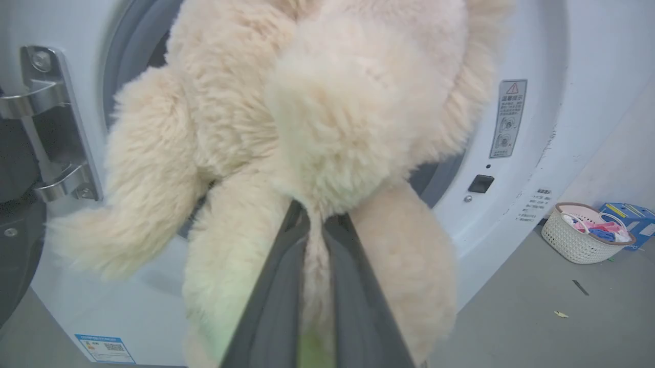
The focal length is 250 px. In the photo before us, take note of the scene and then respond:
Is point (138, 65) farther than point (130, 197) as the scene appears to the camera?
Yes

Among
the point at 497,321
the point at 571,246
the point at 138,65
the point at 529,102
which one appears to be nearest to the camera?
the point at 138,65

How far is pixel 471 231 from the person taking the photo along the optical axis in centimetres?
30.8

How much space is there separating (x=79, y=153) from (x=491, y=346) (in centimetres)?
88.8

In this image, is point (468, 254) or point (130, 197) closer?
point (130, 197)

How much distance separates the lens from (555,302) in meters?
0.761

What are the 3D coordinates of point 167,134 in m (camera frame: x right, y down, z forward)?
(-0.065, -0.019, 0.106)

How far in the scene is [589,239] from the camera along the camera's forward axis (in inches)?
33.78

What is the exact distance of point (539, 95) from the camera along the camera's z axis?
0.719ft

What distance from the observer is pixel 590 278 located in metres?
0.872

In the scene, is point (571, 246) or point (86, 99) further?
point (571, 246)

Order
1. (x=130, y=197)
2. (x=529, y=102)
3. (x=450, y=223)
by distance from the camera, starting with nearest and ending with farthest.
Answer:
(x=130, y=197) < (x=529, y=102) < (x=450, y=223)

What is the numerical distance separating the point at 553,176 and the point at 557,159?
2.3 centimetres

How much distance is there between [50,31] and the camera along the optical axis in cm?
16.9

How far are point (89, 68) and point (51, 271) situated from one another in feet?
0.821

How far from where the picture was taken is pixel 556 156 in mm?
241

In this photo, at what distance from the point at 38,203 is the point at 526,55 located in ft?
1.399

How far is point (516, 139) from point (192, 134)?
0.958 feet

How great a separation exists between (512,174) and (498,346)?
0.615 metres

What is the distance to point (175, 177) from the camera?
0.110 metres

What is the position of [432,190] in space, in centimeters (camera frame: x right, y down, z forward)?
(12.3, 1.4, 27.4)

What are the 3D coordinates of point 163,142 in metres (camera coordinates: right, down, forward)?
(-0.067, -0.015, 0.105)

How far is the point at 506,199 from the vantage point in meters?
0.278
